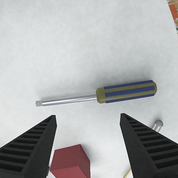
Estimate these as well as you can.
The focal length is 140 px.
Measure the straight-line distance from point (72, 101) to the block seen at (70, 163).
90 millimetres
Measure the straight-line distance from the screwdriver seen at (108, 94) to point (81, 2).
112 millimetres
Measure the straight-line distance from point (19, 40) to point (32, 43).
19 millimetres
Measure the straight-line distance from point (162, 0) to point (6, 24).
203 millimetres
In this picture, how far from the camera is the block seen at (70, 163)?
184 millimetres
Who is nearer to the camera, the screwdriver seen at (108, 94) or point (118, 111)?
The screwdriver seen at (108, 94)
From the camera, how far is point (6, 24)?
151 millimetres
